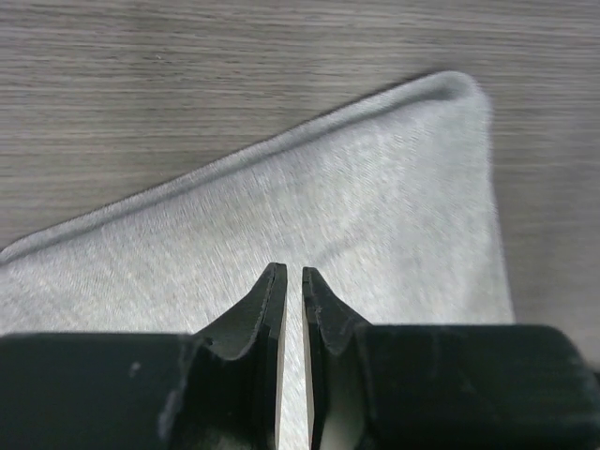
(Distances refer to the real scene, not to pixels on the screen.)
The distance separating the spot at pixel column 346, row 288 and the spot at pixel column 343, row 34 is roughly 123 millimetres.
The 3D distance between the spot at pixel column 172, row 119 and the spot at pixel column 429, row 75 comes to 116 millimetres.
The estimated depth of the spot at pixel column 429, row 75 from the camera is 166 millimetres.
Measured in 3D, the distance from the spot at pixel column 288, row 110 to the spot at pixel column 419, row 151 is 67 millimetres.
